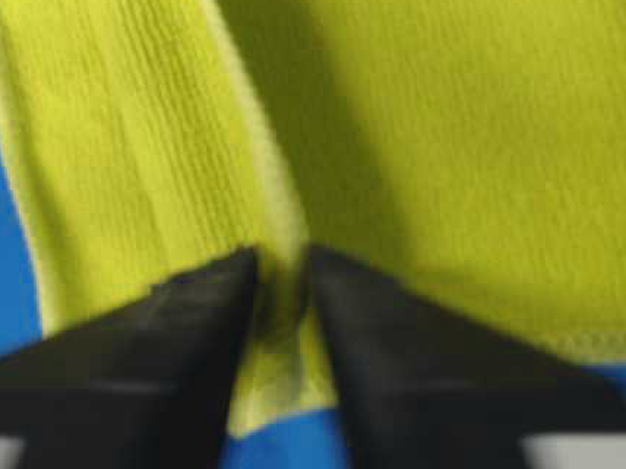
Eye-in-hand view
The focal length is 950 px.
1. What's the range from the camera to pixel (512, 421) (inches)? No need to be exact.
3 inches
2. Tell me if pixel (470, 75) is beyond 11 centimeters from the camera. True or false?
true
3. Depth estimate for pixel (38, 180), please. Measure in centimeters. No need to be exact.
21 centimeters
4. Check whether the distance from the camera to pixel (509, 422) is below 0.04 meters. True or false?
false
